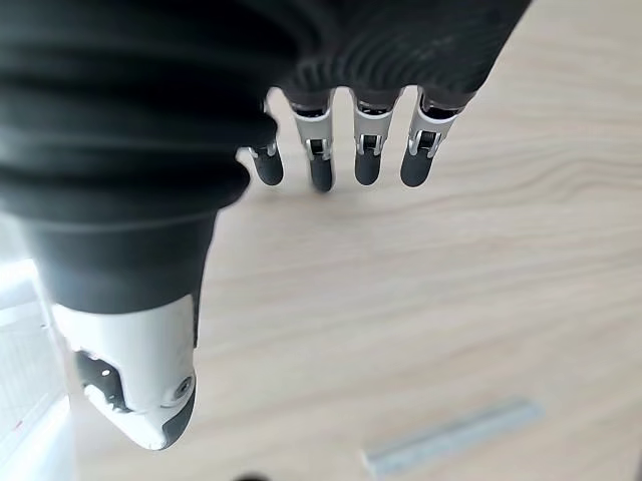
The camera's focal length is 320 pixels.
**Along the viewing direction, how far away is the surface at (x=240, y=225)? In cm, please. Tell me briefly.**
The camera is separated from the surface at (x=240, y=225) by 26 centimeters.

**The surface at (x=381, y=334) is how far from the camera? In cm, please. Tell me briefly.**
In camera coordinates, the surface at (x=381, y=334) has a depth of 27 centimeters.

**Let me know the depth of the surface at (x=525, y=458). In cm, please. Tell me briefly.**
The range from the camera to the surface at (x=525, y=458) is 27 centimeters.

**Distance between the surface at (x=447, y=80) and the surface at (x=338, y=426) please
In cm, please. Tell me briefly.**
The Euclidean distance from the surface at (x=447, y=80) to the surface at (x=338, y=426) measures 25 centimeters.

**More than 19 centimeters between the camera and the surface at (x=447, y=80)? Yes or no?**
No

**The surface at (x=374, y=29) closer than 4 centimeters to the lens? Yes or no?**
No

